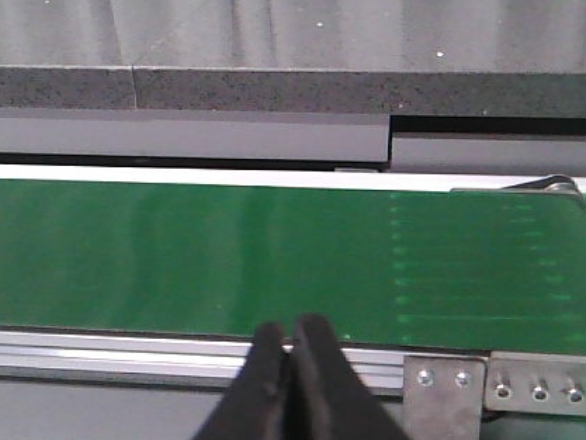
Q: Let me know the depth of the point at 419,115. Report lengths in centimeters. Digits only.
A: 60.2
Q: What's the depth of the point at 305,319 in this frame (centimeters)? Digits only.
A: 11.1
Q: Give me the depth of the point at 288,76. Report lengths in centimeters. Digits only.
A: 56.7
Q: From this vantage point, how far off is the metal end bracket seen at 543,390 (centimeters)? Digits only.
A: 28.8
